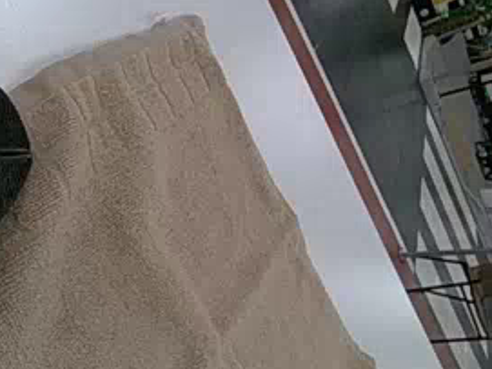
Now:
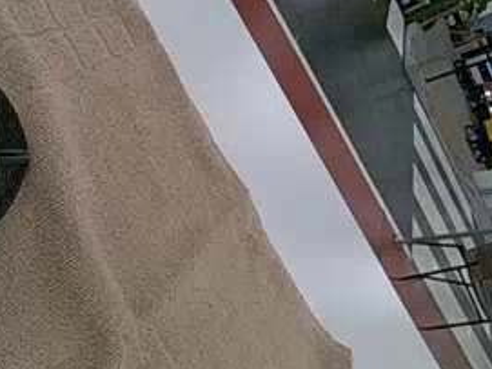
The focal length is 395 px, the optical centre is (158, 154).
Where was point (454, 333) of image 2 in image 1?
[452, 348]
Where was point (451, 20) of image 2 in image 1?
[468, 35]
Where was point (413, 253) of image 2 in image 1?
[416, 267]
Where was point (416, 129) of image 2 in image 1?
[427, 144]
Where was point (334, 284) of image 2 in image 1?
[363, 297]
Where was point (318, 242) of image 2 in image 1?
[351, 259]
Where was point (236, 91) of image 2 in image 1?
[290, 122]
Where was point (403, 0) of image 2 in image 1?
[422, 13]
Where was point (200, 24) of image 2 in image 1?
[263, 61]
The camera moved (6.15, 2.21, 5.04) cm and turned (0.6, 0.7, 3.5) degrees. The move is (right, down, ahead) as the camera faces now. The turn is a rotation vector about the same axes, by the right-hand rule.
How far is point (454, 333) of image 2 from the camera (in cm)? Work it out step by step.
In image 1: (452, 348)
Lens distortion: too large to triangulate
Depth by eye ~ 361.0 cm
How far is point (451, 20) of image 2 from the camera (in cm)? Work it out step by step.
In image 1: (468, 35)
Lens distortion: small
Corrected for the turn = (468, 35) rotated by (-0.6, -0.7, -3.5) degrees = (452, 22)
Disparity in y = 22 - 20 = 2 px, too small to triangulate
Depth by eye ~ 740.1 cm
